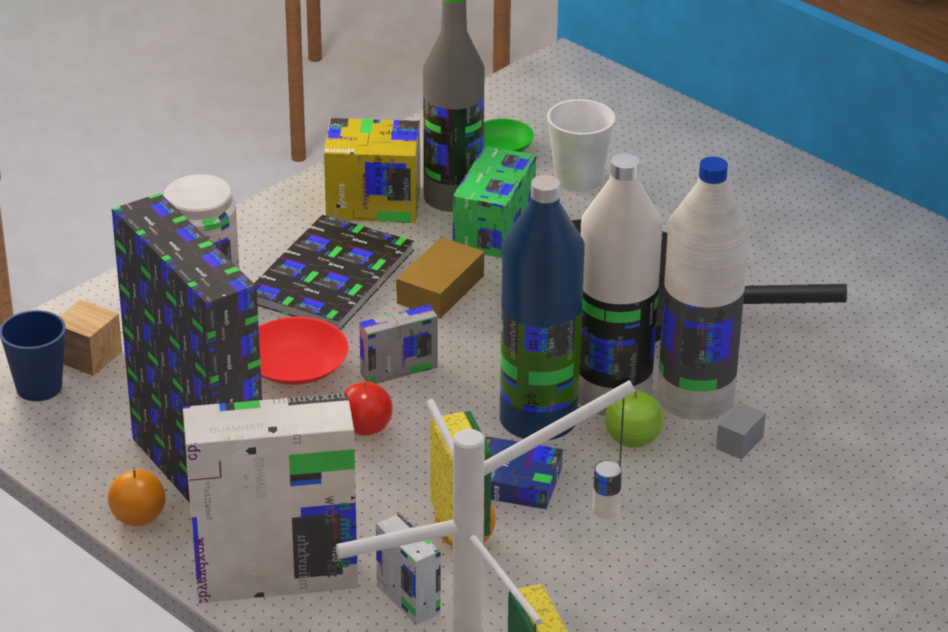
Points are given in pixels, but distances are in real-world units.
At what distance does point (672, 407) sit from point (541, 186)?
340 mm

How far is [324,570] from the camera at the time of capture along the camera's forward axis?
98.83 inches

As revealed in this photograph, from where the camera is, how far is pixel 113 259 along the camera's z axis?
4.404 metres

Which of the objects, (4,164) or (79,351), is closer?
(79,351)

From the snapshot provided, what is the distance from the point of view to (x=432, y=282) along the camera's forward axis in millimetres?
2917

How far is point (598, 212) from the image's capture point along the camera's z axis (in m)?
2.642

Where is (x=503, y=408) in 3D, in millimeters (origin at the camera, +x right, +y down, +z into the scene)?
(33, 102, 2736)

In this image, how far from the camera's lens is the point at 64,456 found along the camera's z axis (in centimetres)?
270.3

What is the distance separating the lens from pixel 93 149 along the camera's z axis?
15.440 feet

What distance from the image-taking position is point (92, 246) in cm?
443.8

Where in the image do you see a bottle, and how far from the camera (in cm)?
[703,298], 266.8 cm

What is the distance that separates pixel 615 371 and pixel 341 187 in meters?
0.509

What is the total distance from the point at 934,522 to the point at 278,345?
2.551 feet

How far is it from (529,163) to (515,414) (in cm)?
44.6

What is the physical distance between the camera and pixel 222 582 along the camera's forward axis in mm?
2499

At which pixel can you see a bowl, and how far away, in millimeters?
(507, 134), 3246 millimeters

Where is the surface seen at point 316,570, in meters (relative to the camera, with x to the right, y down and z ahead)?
(-0.160, 0.259, 2.509)

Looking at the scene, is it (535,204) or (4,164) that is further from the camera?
(4,164)

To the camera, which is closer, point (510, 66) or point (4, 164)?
point (510, 66)
